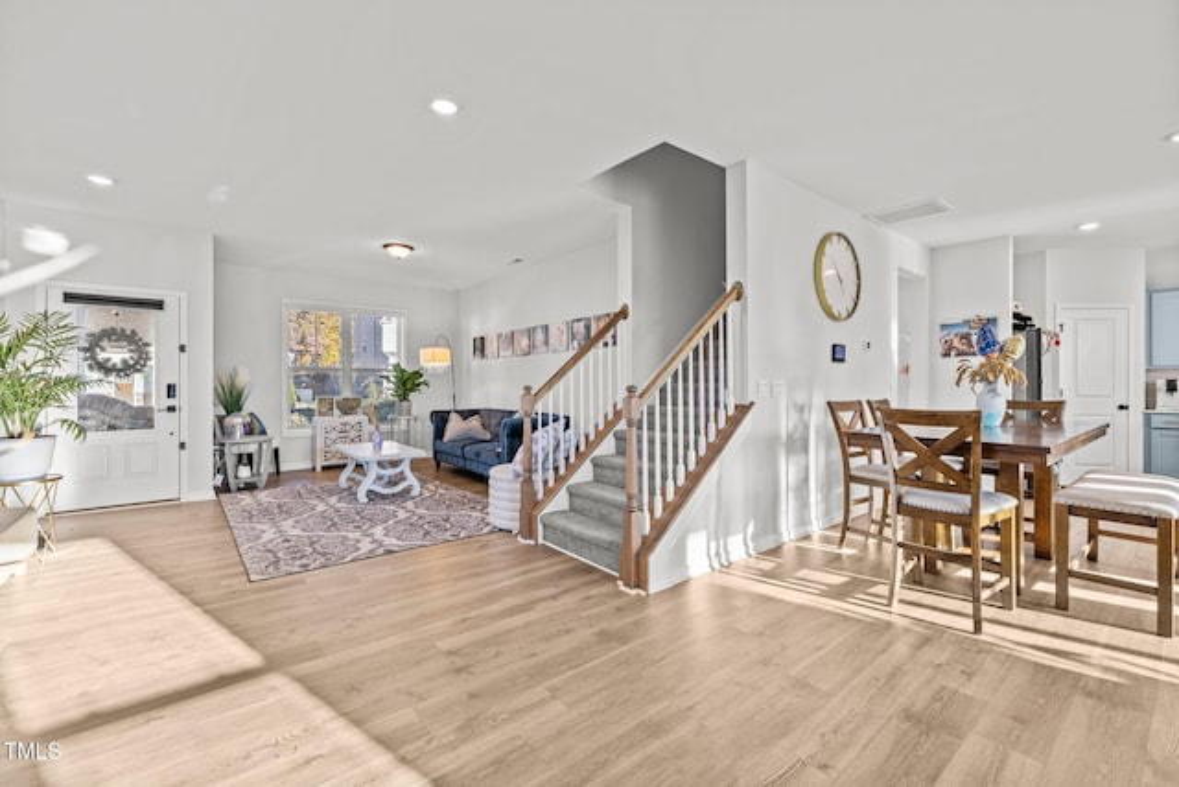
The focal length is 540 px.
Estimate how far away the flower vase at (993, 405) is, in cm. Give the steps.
Edges: (991, 382), (991, 429)
Real size ≈ 30.9 cm
Size in pixels = 429 − 382 = 47 px
Depth = focal length × real size ÷ size in pixels = 540 × 30.9 ÷ 47 = 355.0 cm
